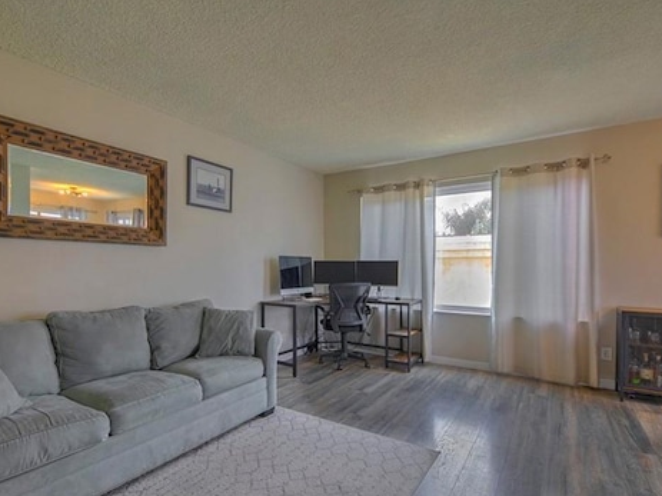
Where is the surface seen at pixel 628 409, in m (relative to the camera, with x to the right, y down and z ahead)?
(2.42, 1.34, 3.24)

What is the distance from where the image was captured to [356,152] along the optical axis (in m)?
4.46

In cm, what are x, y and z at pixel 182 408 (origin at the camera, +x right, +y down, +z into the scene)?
(-91, 97, 210)

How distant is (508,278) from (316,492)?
10.5 ft

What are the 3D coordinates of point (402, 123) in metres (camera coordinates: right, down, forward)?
(0.65, -1.17, 3.56)

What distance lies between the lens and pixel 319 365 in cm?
433

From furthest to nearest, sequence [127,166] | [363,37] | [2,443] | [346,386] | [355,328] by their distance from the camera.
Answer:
[355,328] → [346,386] → [127,166] → [363,37] → [2,443]

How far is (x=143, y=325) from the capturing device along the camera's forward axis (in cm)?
253

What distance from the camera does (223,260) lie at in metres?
3.73

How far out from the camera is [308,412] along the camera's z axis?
2946mm

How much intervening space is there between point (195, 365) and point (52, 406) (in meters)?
0.90

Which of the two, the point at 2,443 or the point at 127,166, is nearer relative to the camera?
the point at 2,443

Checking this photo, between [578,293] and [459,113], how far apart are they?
214 centimetres

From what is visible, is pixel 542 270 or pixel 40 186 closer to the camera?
pixel 40 186

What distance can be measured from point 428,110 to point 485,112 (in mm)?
506

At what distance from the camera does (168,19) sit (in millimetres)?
1945

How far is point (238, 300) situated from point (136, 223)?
1411mm

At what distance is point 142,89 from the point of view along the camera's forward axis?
2712mm

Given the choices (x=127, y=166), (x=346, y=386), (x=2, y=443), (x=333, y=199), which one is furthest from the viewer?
(x=333, y=199)

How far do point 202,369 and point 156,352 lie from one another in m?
0.43

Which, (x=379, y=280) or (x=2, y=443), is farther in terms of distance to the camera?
(x=379, y=280)

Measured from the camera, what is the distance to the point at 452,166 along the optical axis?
4.61 metres

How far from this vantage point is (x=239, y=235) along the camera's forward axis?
3942mm
